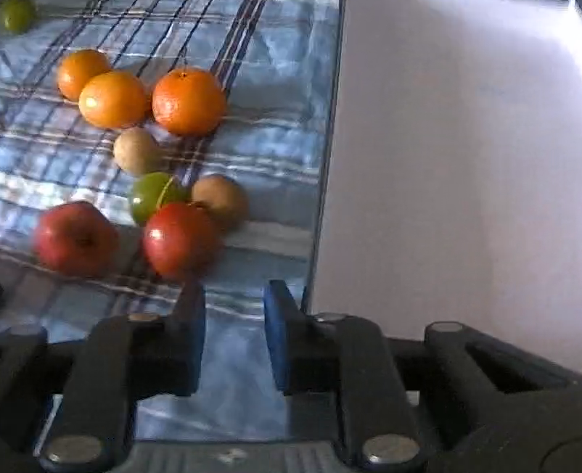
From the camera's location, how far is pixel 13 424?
0.067m

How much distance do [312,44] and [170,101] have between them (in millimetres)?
115

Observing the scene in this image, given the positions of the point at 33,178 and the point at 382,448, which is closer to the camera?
the point at 382,448

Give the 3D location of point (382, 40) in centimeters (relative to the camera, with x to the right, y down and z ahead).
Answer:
(5.9, -12.1, 31.9)

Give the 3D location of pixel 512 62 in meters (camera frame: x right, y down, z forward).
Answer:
(0.144, -0.106, 0.312)

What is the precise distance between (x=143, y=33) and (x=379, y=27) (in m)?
0.161

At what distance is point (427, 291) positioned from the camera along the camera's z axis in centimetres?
21.7

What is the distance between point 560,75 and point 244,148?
0.209 m

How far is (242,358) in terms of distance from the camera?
19.6 cm

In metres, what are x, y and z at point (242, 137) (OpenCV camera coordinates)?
(-0.025, -0.052, 0.277)

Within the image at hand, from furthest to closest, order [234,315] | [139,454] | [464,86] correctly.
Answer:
[464,86], [234,315], [139,454]

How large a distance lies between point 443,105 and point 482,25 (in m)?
0.096

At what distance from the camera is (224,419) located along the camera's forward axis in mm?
179

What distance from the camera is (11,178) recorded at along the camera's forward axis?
10.19 inches

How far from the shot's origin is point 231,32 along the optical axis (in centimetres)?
34.0

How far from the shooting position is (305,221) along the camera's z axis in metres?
0.243

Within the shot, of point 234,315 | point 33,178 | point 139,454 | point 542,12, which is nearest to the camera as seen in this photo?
point 139,454

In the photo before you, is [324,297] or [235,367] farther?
[324,297]

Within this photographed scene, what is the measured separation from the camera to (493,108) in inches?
11.26

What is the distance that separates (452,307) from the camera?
21.2 centimetres

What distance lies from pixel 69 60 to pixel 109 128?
54 mm

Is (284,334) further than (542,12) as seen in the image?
No

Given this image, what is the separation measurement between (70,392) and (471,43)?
329 mm
